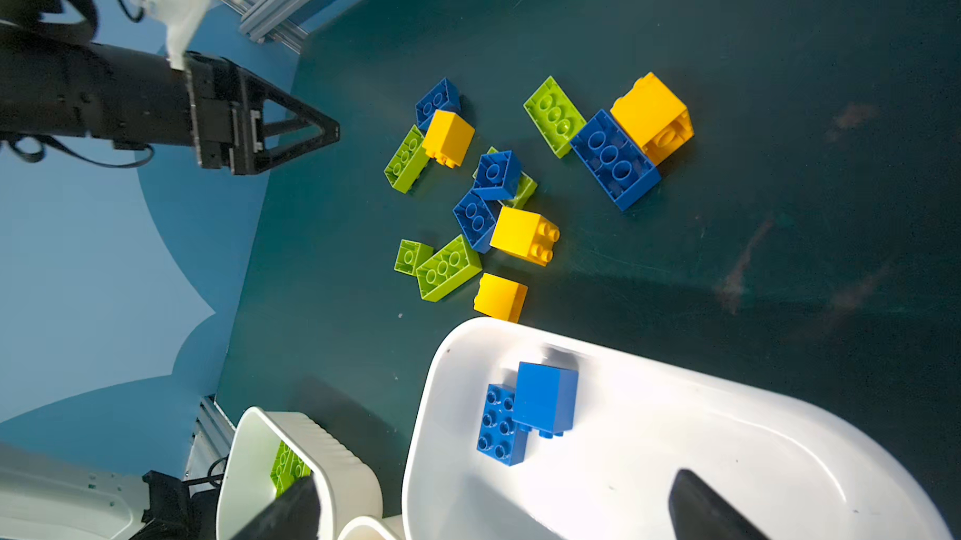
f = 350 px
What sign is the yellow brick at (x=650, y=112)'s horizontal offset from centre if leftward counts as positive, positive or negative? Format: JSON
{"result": "negative"}
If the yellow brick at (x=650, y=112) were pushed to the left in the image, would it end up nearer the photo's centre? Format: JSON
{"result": "yes"}
